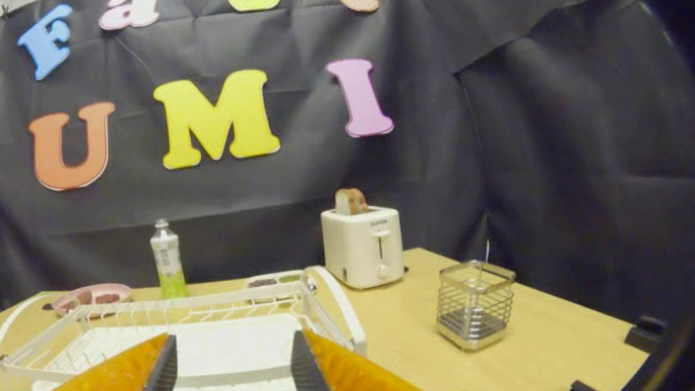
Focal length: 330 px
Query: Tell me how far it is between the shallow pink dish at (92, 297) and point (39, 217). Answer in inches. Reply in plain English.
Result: It's about 15.5 in.
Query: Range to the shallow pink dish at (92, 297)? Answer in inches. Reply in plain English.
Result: I'd say 22.5 in.
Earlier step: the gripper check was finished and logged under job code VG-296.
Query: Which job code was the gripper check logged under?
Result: VG-296
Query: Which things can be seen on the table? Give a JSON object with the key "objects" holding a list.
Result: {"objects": ["white wire rack", "toaster with bread", "bottle", "pink dish", "small white divided dish", "wire basket"]}
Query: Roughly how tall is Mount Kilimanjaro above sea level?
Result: About 5,895 metres
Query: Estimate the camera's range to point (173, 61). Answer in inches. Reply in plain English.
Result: The depth is 31.9 in.
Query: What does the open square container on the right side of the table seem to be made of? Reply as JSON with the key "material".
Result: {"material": "metal"}
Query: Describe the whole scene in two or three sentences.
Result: A light wooden-coloured table holds a white wire rack, a white toaster with bread in it, a clear bottle with a green lower part, small dishes and a square metal basket. Behind it hangs a dark sheet with large colourful letters on it. Orange gripper fingers show at the bottom edge.
